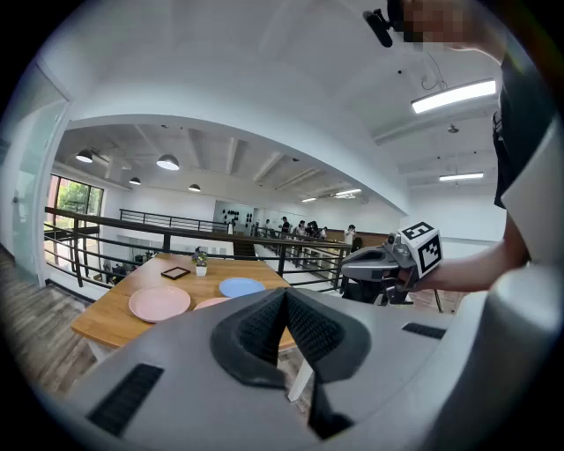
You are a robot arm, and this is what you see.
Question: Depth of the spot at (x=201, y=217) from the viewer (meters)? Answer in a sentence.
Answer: From where the picture was taken, the spot at (x=201, y=217) is about 5.301 m away.

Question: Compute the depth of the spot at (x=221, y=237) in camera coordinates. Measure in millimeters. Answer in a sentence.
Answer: Measured from the camera, the spot at (x=221, y=237) is 1248 mm away.

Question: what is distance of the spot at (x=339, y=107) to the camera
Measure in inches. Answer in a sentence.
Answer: From the viewpoint of this photo, the spot at (x=339, y=107) is 75.4 in away.

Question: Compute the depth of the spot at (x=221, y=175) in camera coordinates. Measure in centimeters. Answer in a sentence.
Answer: In camera coordinates, the spot at (x=221, y=175) has a depth of 531.2 cm.

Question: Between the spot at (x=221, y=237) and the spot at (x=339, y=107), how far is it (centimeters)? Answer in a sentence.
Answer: Between the spot at (x=339, y=107) and the spot at (x=221, y=237), the distance is 297.8 cm.

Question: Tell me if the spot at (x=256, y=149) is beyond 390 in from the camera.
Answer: No

